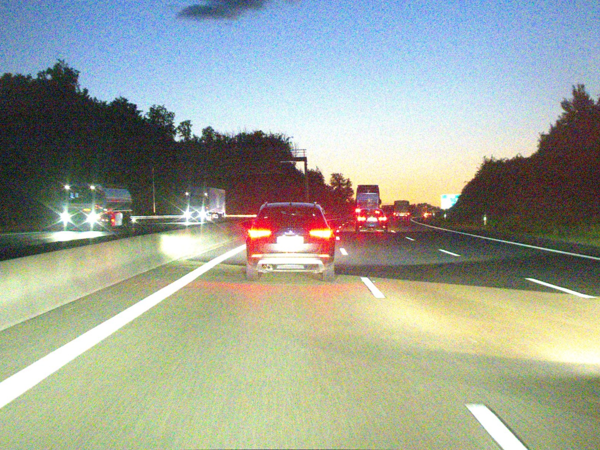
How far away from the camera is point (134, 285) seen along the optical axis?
78.1 ft

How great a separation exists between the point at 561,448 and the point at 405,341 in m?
6.56

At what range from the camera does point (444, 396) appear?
413 inches

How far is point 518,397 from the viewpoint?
10.5 meters

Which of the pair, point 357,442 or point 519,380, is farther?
point 519,380

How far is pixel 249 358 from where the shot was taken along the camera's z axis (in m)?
12.9

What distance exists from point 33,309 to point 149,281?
28.0 ft

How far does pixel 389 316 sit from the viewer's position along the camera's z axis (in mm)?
18083

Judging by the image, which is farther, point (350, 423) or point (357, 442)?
point (350, 423)

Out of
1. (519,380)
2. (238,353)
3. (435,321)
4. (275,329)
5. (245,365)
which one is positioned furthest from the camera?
(435,321)

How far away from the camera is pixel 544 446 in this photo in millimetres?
8347

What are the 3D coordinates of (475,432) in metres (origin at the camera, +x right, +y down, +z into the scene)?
(1.20, 1.41, 8.83)

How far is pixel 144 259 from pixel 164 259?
314 cm

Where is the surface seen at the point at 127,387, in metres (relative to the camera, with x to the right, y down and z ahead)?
(-1.45, 1.36, 10.76)

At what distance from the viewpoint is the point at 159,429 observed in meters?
8.71

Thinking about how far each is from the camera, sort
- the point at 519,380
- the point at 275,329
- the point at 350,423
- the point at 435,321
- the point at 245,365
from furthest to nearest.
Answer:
1. the point at 435,321
2. the point at 275,329
3. the point at 245,365
4. the point at 519,380
5. the point at 350,423

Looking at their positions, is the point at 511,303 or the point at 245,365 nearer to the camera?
the point at 245,365

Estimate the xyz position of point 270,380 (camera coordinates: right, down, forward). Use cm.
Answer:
(-26, 136, 1135)

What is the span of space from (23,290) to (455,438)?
359 inches

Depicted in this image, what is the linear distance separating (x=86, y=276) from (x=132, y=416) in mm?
11965

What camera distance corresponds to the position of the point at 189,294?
21885 mm

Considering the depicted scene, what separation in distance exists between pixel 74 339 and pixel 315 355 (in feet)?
9.36

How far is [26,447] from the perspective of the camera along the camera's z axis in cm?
808
